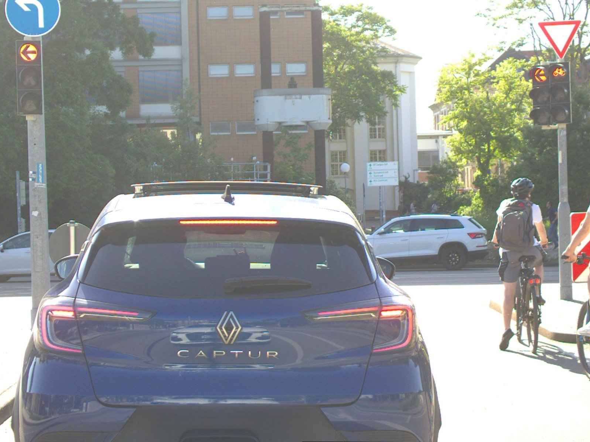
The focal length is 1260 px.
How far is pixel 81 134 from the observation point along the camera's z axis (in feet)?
172

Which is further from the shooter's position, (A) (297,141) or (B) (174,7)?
(B) (174,7)

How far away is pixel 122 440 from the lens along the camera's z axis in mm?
4816

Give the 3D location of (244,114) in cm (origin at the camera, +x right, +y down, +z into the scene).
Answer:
(-317, -665, 7944)

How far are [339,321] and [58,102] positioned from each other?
49560 millimetres

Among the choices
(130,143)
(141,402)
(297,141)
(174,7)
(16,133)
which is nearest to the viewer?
(141,402)

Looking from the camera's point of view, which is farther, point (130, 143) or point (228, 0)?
point (228, 0)

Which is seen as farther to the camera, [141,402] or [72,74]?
[72,74]

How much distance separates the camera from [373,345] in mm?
4936

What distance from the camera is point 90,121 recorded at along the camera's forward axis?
53.3 m

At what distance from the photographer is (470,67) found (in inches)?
3097

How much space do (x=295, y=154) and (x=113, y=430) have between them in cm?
6197

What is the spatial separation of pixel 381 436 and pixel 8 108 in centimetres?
4907

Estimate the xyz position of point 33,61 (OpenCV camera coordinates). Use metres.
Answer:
(-11.55, -7.01, 55.54)

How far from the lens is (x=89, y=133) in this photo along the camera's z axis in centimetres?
5278

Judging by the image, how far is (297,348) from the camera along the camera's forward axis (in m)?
4.90

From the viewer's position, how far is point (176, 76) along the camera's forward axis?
79.5 metres

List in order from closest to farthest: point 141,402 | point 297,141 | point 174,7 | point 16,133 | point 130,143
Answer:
point 141,402
point 16,133
point 130,143
point 297,141
point 174,7

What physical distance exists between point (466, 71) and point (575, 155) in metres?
40.9

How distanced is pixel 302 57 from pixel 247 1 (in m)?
4.86

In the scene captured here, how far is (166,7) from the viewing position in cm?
7927

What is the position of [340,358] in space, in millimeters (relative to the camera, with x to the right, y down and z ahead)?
(178, 533, 4914)

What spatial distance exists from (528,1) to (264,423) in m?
67.4
